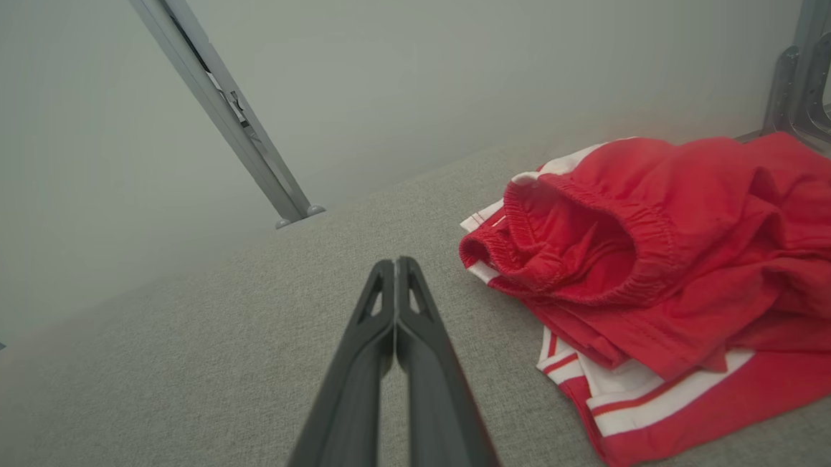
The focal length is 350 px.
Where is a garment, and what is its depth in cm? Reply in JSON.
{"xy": [665, 266], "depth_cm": 15.0}
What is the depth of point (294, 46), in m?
0.59
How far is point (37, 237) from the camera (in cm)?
75.4
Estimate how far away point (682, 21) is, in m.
0.59
